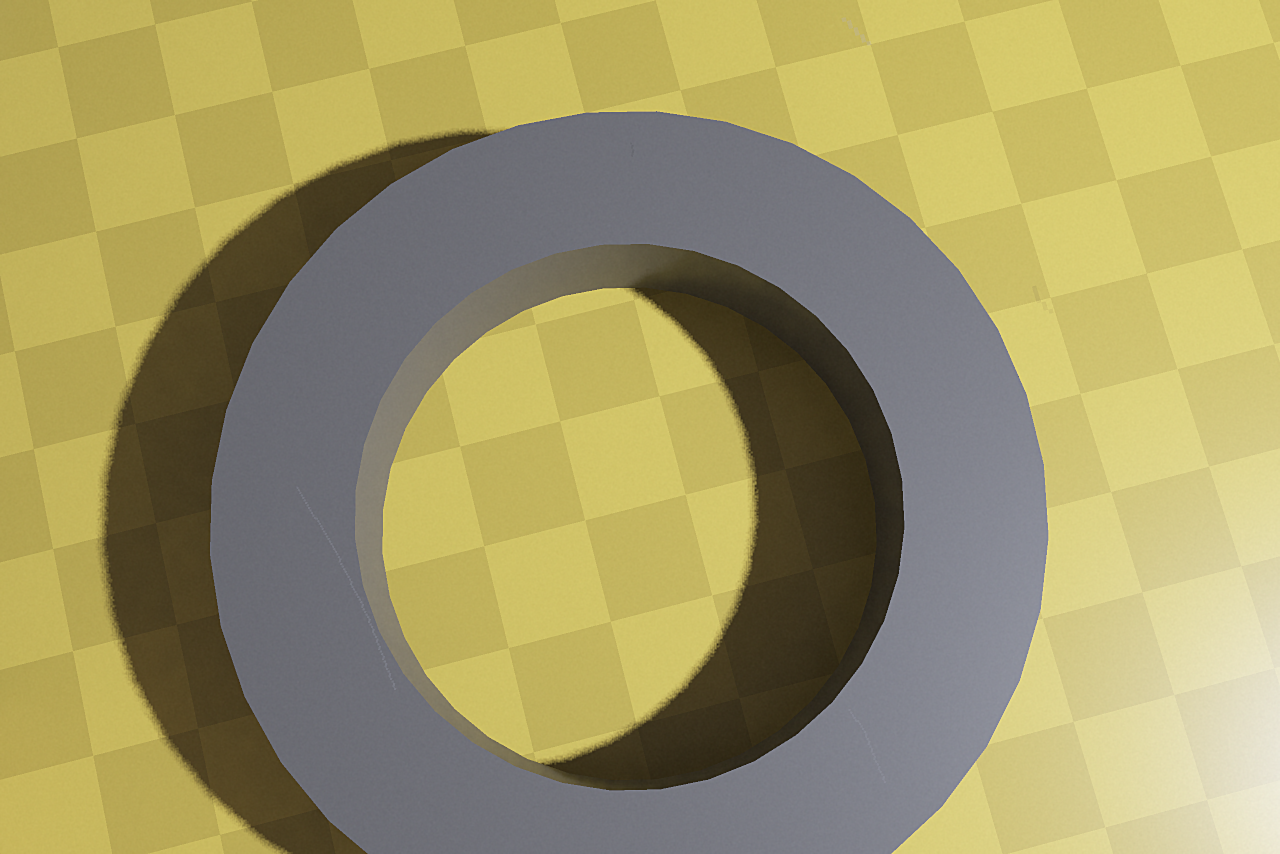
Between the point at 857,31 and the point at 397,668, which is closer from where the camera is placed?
the point at 397,668

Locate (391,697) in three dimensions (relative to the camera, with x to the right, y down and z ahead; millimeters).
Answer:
(-34, 37, 207)

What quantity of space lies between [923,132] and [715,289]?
0.148 feet

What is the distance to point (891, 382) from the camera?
0.704ft

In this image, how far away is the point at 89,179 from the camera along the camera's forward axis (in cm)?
24.4

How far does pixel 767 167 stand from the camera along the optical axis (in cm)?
22.0

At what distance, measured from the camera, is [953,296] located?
217 millimetres

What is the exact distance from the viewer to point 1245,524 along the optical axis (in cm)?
23.6

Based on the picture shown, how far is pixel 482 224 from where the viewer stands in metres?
0.218

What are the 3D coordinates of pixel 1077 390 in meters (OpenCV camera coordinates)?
(0.068, -0.006, 0.239)

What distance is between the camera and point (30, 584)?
0.233 m

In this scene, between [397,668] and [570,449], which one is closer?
[397,668]

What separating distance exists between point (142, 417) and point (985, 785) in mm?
140

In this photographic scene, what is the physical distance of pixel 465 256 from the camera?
8.55 inches

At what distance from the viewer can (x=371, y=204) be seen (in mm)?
218

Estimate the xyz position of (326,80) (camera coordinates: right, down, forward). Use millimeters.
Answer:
(-51, -56, 247)

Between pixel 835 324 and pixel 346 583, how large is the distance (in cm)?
7.7

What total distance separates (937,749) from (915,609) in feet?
0.062

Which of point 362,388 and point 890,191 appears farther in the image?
point 890,191

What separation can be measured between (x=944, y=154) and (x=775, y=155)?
3.9 cm
